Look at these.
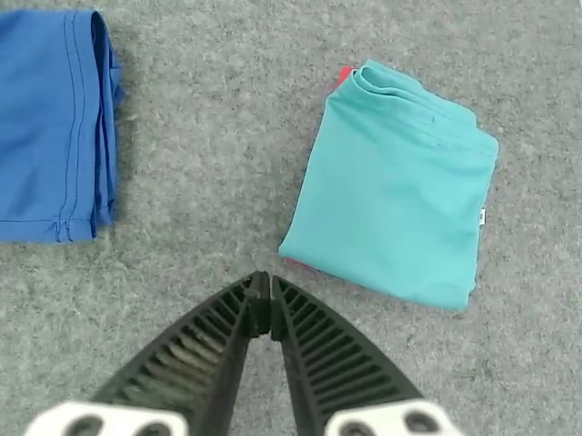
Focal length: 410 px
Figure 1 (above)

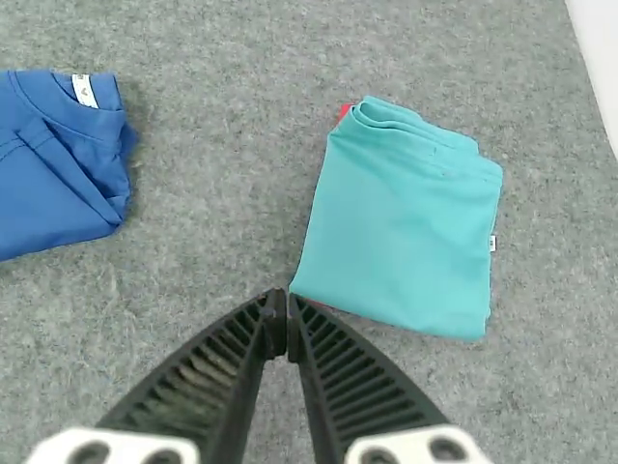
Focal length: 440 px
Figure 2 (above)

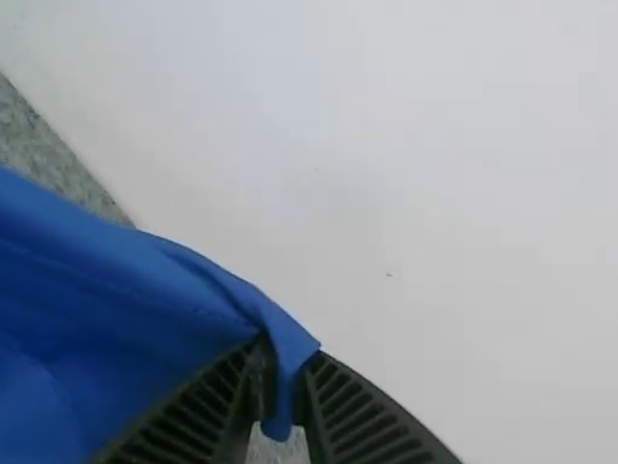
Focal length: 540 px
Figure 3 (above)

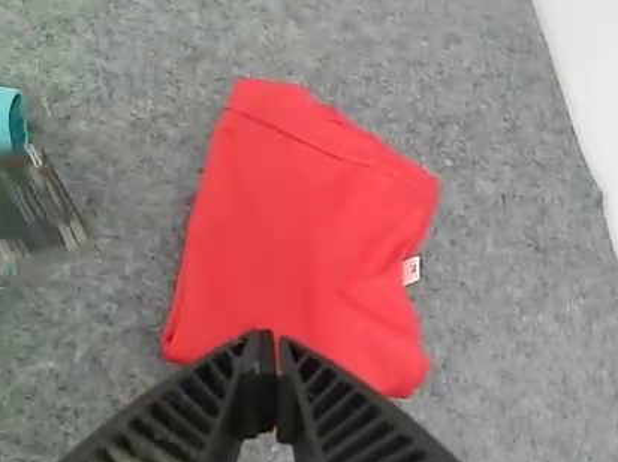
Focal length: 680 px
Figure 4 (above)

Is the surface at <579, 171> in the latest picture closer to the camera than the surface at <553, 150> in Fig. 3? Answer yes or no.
no
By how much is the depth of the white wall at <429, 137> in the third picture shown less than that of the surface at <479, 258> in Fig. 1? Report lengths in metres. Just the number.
0.052
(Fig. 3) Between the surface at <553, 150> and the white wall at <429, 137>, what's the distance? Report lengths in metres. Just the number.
0.068
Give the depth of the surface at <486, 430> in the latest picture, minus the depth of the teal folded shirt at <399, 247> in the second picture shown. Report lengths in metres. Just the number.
0.090
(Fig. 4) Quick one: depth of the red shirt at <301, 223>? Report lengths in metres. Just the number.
0.355
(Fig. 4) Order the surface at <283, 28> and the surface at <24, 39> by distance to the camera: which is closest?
surface at <24, 39>
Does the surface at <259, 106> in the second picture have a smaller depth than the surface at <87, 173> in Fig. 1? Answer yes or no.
no
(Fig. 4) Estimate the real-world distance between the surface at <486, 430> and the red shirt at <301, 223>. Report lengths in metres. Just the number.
0.174
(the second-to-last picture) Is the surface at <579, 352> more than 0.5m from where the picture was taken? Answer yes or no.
no
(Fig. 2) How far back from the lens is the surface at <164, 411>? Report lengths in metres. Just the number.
0.086
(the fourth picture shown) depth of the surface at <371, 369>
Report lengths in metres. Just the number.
0.338
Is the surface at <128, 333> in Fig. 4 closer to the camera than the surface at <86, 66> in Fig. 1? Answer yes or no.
no
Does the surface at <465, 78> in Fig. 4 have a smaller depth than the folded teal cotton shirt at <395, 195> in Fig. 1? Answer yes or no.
no
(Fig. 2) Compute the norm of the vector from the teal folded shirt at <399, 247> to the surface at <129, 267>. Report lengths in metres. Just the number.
0.190
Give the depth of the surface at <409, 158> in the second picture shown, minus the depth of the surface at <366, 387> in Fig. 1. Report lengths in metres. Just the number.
0.244
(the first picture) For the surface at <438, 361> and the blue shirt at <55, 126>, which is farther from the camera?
surface at <438, 361>
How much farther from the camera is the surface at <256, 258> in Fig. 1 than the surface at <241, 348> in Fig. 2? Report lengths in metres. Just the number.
0.196
